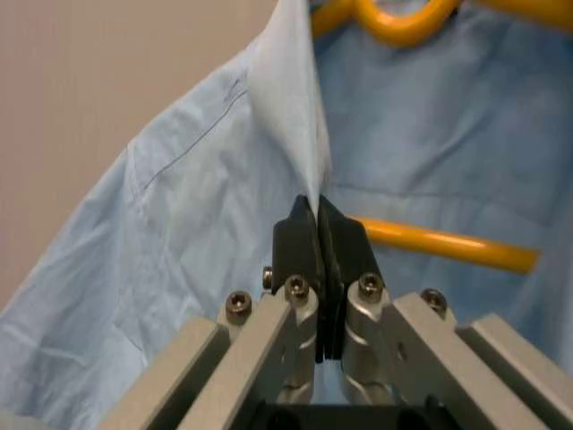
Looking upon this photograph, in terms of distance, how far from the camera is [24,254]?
39.7 cm

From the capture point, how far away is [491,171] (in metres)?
0.148

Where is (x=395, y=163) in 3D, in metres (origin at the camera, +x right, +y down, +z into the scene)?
(0.060, -0.022, 0.155)

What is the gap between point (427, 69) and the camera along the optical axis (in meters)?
0.149

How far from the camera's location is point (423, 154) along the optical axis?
150mm

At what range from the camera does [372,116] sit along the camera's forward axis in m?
0.161

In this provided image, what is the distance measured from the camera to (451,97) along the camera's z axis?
0.146m

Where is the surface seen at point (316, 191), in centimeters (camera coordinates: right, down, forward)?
(1.4, -0.9, 12.8)

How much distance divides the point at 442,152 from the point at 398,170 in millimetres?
22

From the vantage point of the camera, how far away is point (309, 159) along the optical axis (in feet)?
0.416

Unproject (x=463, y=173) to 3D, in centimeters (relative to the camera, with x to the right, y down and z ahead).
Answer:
(9.3, -1.7, 15.0)

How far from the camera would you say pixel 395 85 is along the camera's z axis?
15.5 centimetres

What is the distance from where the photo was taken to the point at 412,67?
5.96 inches
